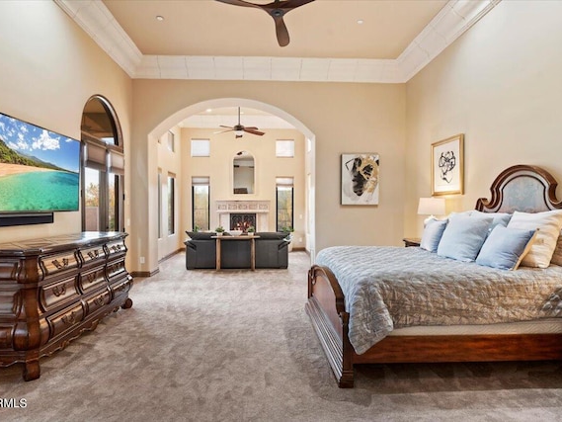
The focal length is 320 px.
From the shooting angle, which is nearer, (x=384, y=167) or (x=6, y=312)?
(x=6, y=312)

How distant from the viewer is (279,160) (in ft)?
31.6

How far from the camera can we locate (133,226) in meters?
5.58

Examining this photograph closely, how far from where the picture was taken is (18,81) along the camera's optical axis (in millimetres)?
2892

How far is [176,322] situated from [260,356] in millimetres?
1242

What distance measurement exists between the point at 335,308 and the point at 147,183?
4.37m

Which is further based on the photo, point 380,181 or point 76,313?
point 380,181

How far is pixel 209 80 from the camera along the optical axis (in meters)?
5.64

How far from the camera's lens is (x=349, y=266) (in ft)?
8.80

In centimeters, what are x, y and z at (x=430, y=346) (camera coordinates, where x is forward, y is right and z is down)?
(232, 106, 97)

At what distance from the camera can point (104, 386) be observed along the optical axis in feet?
7.22

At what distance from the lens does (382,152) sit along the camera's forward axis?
591 cm

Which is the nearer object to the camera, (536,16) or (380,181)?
(536,16)

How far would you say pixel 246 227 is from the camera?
7.57 metres

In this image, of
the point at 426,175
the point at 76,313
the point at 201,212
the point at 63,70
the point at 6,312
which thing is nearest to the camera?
the point at 6,312

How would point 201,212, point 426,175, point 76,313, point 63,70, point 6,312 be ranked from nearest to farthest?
point 6,312 → point 76,313 → point 63,70 → point 426,175 → point 201,212

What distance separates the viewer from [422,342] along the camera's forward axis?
7.60ft

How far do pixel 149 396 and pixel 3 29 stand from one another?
326 cm

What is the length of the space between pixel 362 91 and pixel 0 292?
5.76 metres

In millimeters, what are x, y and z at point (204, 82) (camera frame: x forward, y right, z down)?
(5640, -1356, -2283)

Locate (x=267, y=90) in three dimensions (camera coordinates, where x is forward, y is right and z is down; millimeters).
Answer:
(5733, -253, -2165)

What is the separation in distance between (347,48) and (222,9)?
2.16 m

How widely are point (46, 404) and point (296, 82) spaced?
5.48 m
